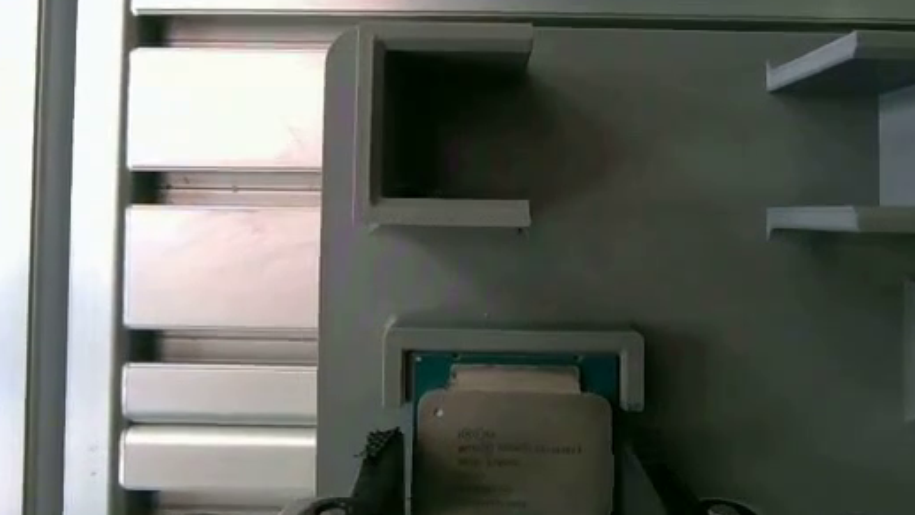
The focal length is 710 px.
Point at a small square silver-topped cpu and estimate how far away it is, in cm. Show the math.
Pixel: (514, 468)
Edge pixels: (414, 478), (614, 483)
Apparent size = √((614 − 414)² + (483 − 478)²) = 200 px
Physical size ≈ 4.3 cm
Depth = focal length × physical size / apparent size = 710 × 4.3 / 200 = 15.3 cm
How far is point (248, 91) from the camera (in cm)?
17.7
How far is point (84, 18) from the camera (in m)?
0.178
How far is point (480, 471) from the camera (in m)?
0.151
